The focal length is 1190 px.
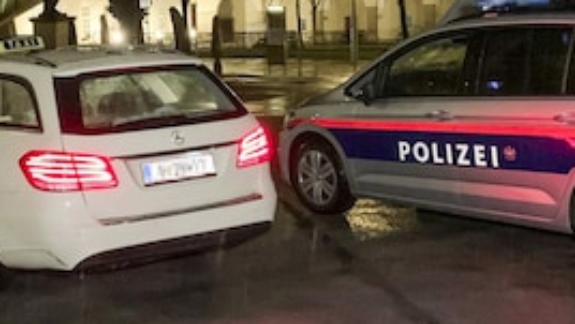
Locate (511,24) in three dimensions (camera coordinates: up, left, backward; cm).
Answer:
(94, -152, -828)

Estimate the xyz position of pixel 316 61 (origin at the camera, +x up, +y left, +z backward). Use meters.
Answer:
(3.46, -0.99, -40.98)

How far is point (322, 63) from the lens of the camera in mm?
39373

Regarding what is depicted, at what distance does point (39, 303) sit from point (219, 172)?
1.36 metres

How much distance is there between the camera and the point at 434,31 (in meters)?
8.79

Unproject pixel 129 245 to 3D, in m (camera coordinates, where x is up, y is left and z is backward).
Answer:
(-0.48, 0.91, -6.84)

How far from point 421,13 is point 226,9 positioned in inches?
466

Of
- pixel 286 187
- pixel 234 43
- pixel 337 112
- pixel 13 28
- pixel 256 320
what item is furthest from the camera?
pixel 234 43

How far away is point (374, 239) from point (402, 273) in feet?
3.80

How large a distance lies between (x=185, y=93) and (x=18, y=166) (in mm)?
1213

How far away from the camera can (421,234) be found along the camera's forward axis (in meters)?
9.25

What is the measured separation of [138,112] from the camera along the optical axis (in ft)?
23.6

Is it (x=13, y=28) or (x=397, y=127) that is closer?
(x=397, y=127)

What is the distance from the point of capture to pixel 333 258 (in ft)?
27.7

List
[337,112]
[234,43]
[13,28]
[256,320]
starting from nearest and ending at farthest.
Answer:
[256,320] < [337,112] < [13,28] < [234,43]

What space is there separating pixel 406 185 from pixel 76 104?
2951mm

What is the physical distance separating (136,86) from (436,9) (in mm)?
54034

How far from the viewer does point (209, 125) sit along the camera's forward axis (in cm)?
724

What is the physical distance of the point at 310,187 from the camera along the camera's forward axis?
990 centimetres

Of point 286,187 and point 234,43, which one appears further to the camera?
point 234,43

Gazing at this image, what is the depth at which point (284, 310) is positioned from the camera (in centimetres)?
699

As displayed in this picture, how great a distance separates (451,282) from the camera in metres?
7.70

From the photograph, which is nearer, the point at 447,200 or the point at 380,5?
the point at 447,200
